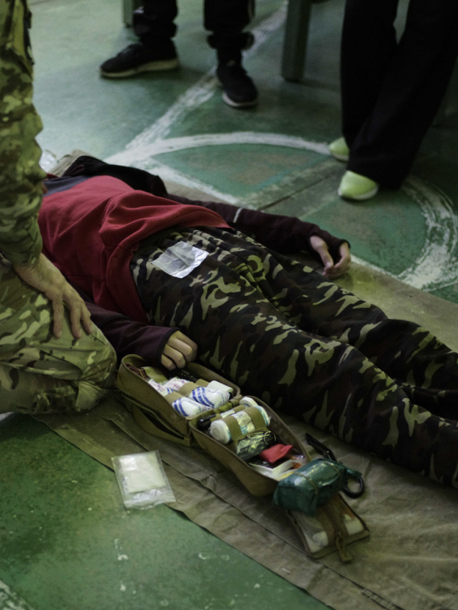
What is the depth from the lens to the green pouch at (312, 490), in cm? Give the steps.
Edges: (274, 504), (357, 470)
Real span across the line of sight ≈ 18.0 cm
Span in the image = √((357 − 274)² + (504 − 470)²) = 90 px
Focal length ≈ 800 px
Depth = focal length × real span ÷ span in the image = 800 × 18.0 ÷ 90 = 160.0 cm
